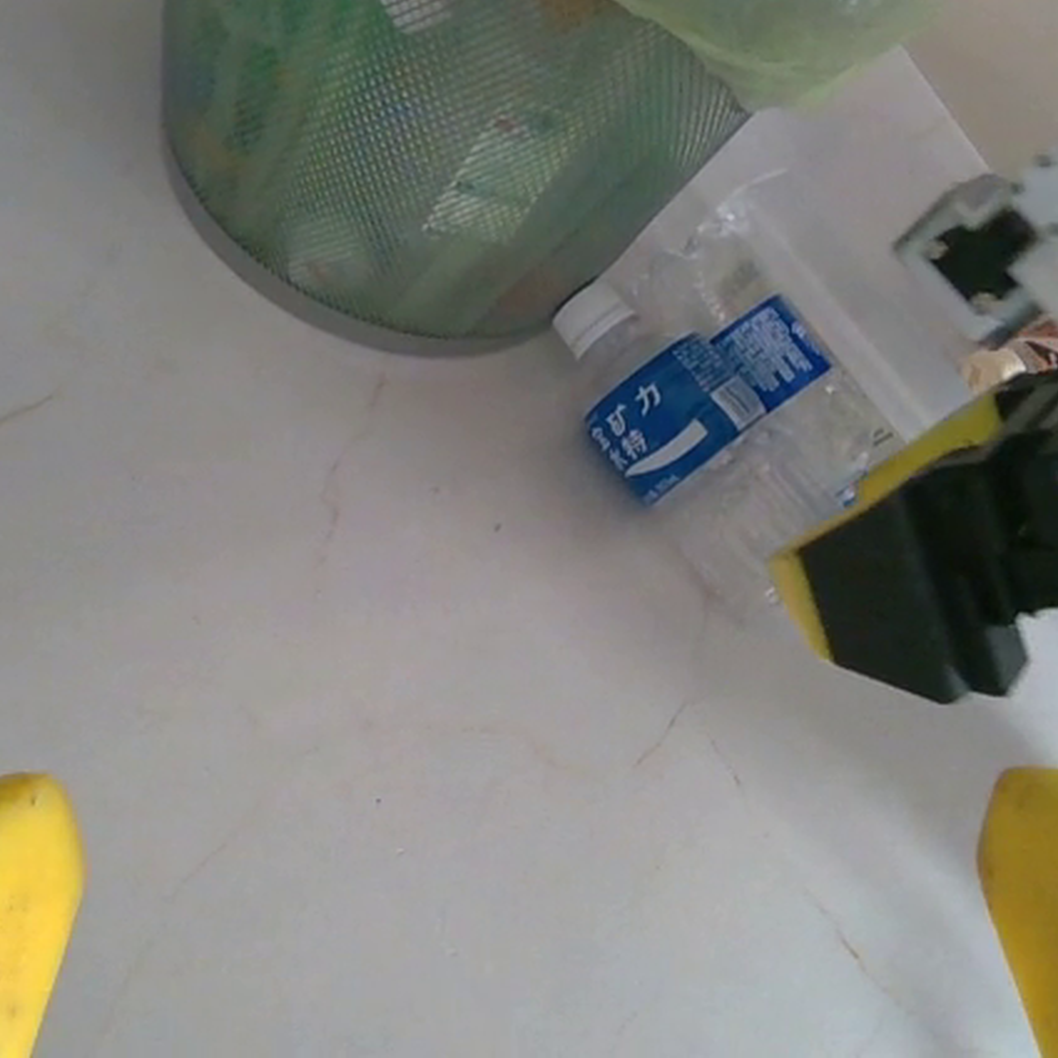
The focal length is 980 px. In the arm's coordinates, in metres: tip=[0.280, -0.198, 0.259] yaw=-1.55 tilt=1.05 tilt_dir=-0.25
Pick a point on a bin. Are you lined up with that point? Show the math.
Bin: at (439, 140)
Spot straight below the gripper: (193, 973)
Offset right in the image ≈ 0.023 m
Offset up in the image ≈ 0.220 m
Image right, in the arm's axes = (cos(yaw), sin(yaw)) = (cos(-1.55), sin(-1.55)) = (0.021, -1.000)
Image up, in the arm's axes = (-sin(yaw), cos(yaw)) = (1.000, 0.021)
Move = offset right * image right + offset up * image up = 0.023 * (0.021, -1.000) + 0.220 * (1.000, 0.021) = (0.220, -0.018) m
New position = tip + move = (0.280, -0.198) + (0.220, -0.018) = (0.500, -0.216) m
Distance to move = sqrt(0.220^2 + (-0.018)^2) = 0.221 m
Lined up (within 0.02 m)? 0.221 >= 0.02, so no
